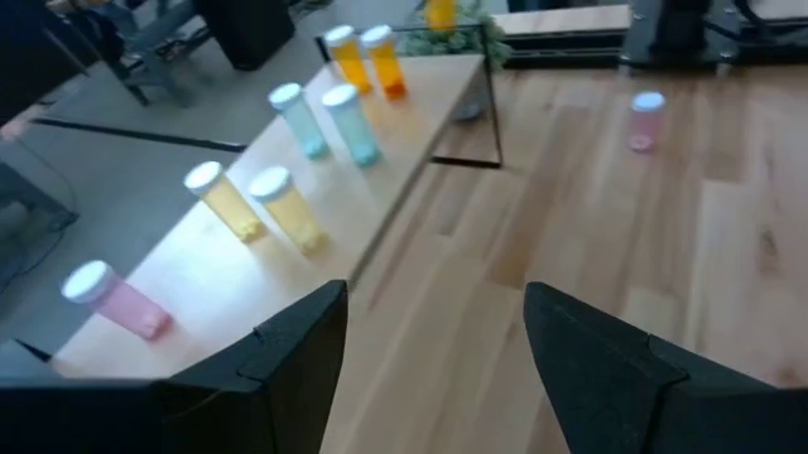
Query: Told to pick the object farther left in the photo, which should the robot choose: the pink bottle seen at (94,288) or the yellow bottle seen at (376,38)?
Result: The pink bottle.
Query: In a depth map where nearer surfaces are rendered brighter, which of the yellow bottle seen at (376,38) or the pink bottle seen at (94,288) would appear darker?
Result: The yellow bottle.
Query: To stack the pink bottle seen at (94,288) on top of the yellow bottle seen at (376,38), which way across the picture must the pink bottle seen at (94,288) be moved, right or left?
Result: Right.
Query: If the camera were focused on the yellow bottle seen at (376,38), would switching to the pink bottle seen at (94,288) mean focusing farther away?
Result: No.
